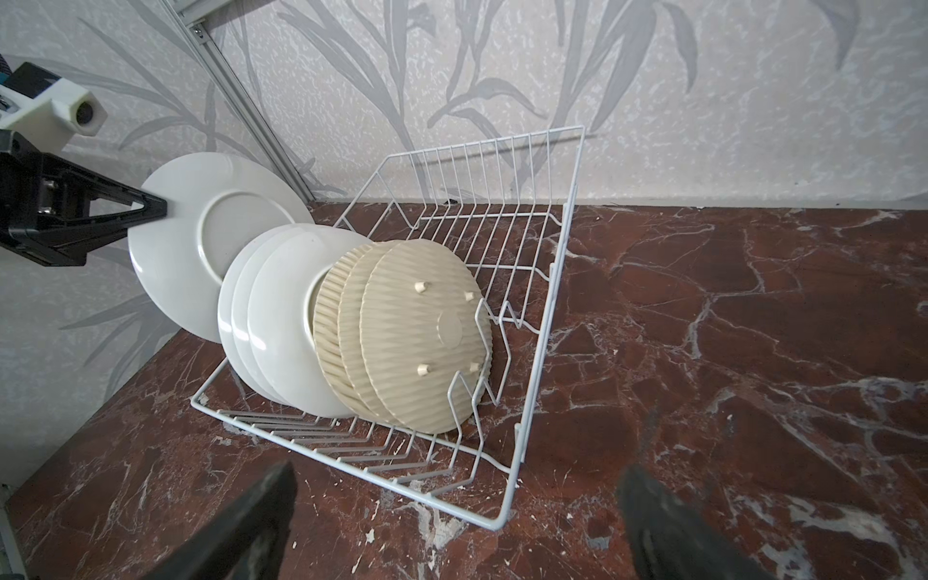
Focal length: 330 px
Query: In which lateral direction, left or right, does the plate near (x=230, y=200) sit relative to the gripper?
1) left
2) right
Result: 1
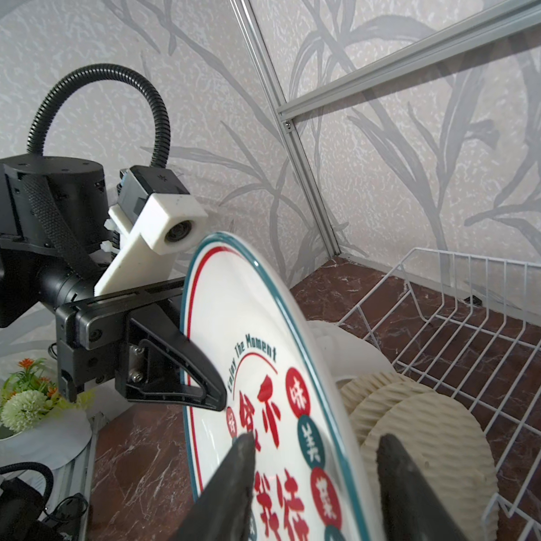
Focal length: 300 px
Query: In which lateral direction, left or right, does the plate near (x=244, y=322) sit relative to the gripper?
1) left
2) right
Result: 1
